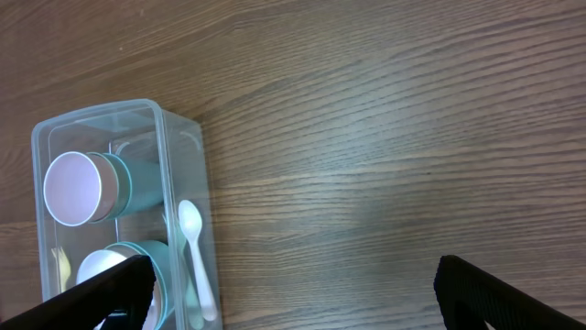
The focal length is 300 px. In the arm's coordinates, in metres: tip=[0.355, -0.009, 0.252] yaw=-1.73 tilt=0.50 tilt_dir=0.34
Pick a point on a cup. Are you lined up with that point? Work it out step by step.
Cup: at (80, 184)
Where the gripper would land: (348, 196)
Error right in the image: about -0.256 m
Error up in the image: about 0.014 m
Image right, in the arm's axes = (cos(yaw), sin(yaw)) = (cos(-1.73), sin(-1.73)) = (-0.159, -0.987)
Image up, in the arm's axes = (-sin(yaw), cos(yaw)) = (0.987, -0.159)
Move = error right * image right + error up * image up = -0.256 * (-0.159, -0.987) + 0.014 * (0.987, -0.159) = (0.055, 0.250) m
Goal = tip + move = (0.355, -0.009) + (0.055, 0.250) = (0.410, 0.241) m
Distance to move = sqrt(0.055^2 + 0.250^2) = 0.256 m
Lined up (within 0.02 m)? 0.256 >= 0.02, so no
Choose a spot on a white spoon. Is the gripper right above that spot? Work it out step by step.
White spoon: at (189, 216)
Where the gripper would land: (348, 196)
Error right in the image: about -0.197 m
Error up in the image: about -0.032 m
Image right, in the arm's axes = (cos(yaw), sin(yaw)) = (cos(-1.73), sin(-1.73)) = (-0.159, -0.987)
Image up, in the arm's axes = (-sin(yaw), cos(yaw)) = (0.987, -0.159)
Move = error right * image right + error up * image up = -0.197 * (-0.159, -0.987) + (-0.032) * (0.987, -0.159) = (0.000, 0.200) m
Goal = tip + move = (0.355, -0.009) + (0.000, 0.200) = (0.355, 0.191) m
Distance to move = sqrt(0.000^2 + 0.200^2) = 0.200 m
Lined up (within 0.02 m)? 0.200 >= 0.02, so no
